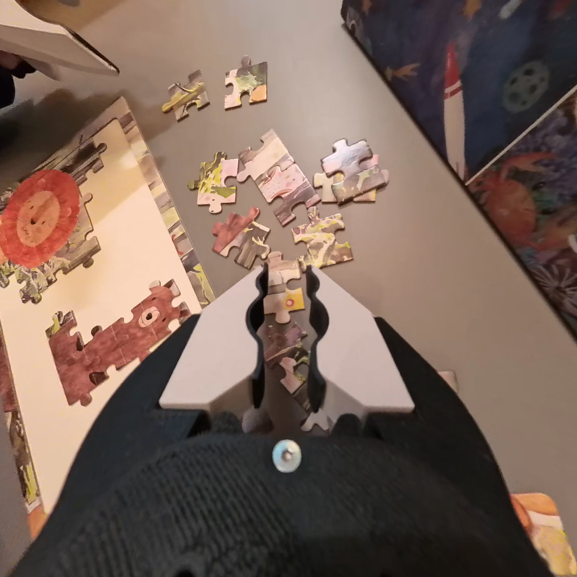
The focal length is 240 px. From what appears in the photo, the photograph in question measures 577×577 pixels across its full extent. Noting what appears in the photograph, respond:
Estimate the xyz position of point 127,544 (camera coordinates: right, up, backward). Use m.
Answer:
(-0.026, -0.041, -0.039)

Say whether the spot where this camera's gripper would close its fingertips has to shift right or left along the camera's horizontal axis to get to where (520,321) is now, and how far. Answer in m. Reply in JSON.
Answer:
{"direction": "right", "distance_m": 0.122}

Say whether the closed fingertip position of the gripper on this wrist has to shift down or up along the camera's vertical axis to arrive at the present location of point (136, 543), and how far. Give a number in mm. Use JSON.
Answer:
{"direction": "down", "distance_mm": 56}

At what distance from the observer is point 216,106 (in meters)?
0.191

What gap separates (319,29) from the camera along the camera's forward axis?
0.176 metres

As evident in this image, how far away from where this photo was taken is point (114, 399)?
64mm

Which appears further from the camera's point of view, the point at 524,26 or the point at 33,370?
the point at 33,370

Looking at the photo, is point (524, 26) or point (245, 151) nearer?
point (524, 26)

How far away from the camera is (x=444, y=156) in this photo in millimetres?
146

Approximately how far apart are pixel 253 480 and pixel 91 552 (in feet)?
0.086

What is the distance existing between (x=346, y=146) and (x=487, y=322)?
135 millimetres

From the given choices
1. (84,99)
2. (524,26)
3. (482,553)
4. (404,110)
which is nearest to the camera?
(482,553)

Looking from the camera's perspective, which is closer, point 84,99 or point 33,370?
point 33,370

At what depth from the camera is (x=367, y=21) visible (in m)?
0.152

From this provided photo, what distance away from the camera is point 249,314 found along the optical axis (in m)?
0.095

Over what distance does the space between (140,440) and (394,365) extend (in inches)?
2.76

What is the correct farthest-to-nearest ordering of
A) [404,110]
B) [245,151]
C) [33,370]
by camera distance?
1. [33,370]
2. [245,151]
3. [404,110]

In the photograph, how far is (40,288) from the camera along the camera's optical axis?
0.213 metres

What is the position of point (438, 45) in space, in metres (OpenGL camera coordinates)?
(0.075, 0.122, -0.121)

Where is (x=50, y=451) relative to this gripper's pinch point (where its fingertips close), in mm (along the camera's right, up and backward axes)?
(-187, -143, -38)

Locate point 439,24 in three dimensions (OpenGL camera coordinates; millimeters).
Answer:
(73, 128, -117)

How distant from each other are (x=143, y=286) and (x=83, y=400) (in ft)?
0.328

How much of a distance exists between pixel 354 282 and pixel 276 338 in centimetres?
6.2

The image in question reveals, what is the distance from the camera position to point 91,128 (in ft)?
0.725

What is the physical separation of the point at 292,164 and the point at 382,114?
65 millimetres

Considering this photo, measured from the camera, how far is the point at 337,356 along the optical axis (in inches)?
3.02

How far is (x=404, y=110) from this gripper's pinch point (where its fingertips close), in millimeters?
124
